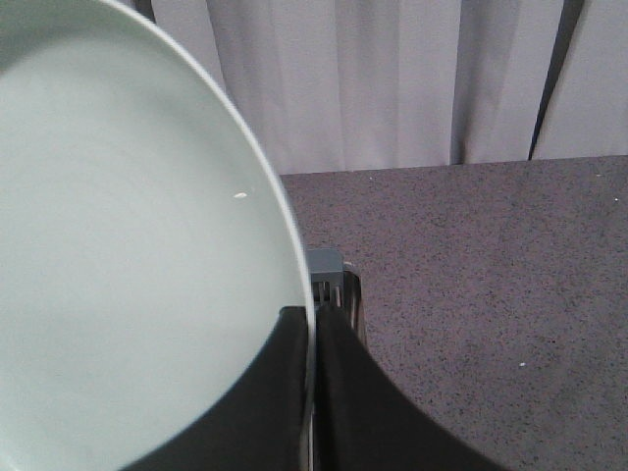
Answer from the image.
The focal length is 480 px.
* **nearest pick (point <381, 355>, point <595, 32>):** point <381, 355>
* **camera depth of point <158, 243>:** 155 mm
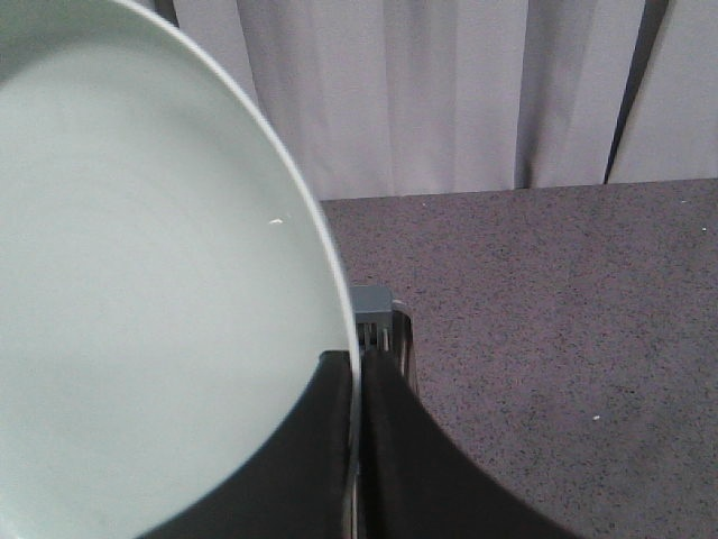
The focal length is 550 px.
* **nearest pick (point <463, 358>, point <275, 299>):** point <275, 299>
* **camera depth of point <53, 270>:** 167 mm
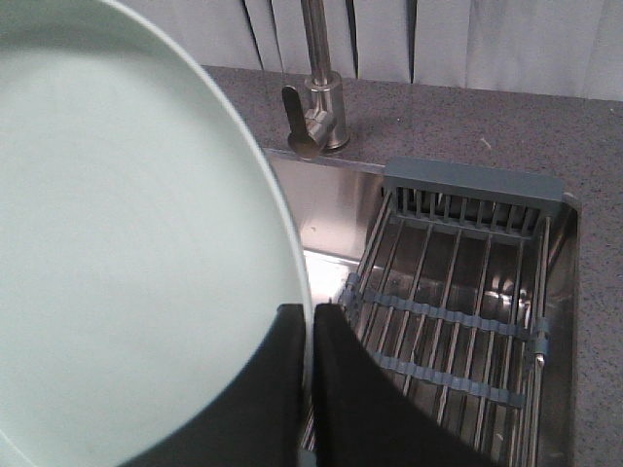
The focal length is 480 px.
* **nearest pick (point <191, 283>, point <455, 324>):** point <191, 283>
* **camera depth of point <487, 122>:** 608 mm
